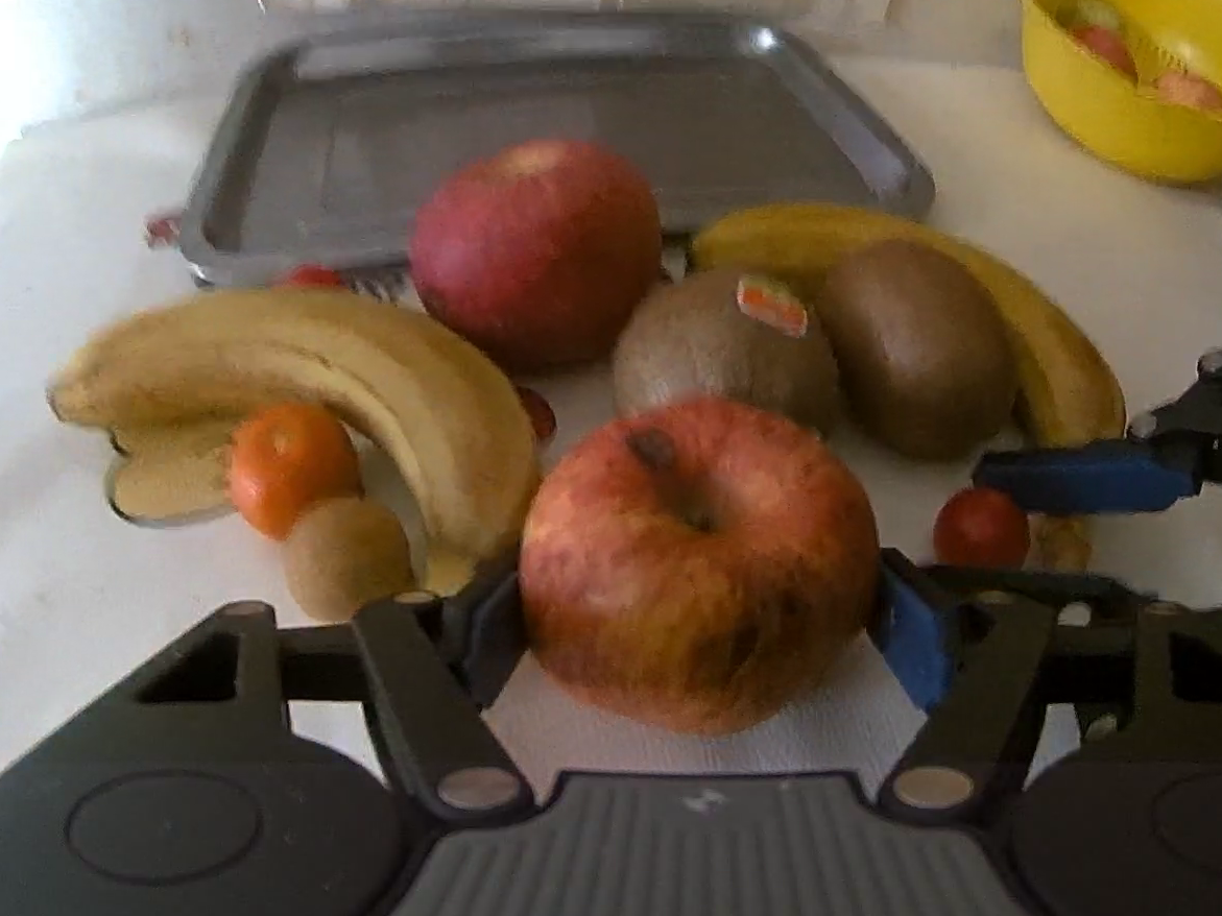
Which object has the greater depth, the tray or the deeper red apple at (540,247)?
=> the tray
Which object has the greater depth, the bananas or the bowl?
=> the bowl
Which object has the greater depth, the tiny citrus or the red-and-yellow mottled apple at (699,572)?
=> the tiny citrus
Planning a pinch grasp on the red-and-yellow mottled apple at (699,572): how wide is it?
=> 0.060m
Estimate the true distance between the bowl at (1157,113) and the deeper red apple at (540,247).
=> 0.340m
